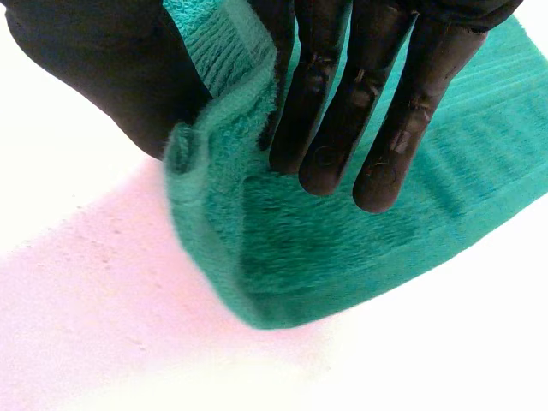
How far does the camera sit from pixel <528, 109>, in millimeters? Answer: roughly 240 mm
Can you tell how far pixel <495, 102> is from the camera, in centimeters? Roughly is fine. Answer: roughly 24 cm
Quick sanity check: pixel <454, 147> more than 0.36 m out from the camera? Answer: no
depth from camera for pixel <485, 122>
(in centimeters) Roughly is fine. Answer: roughly 23 cm
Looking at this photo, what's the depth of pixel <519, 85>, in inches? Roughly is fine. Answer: roughly 10 in
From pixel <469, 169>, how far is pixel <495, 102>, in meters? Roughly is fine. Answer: roughly 0.07 m
